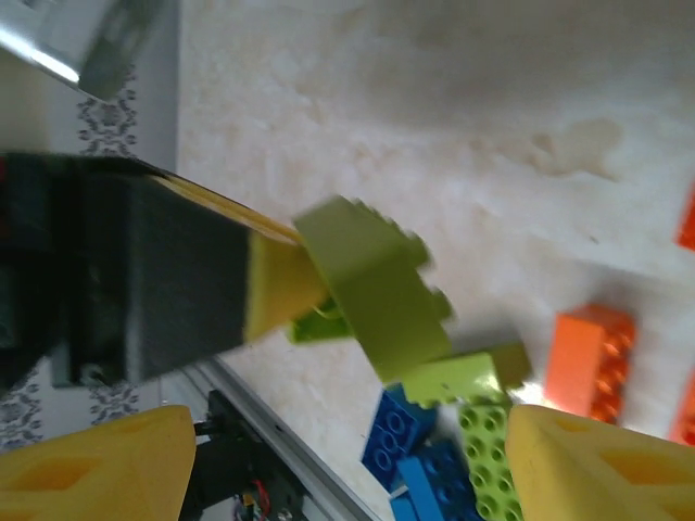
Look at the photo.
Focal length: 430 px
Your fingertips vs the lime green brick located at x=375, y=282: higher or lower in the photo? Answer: lower
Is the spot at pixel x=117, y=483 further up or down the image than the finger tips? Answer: down
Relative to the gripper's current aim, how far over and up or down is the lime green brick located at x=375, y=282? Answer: right by 6 millimeters and up by 25 millimeters
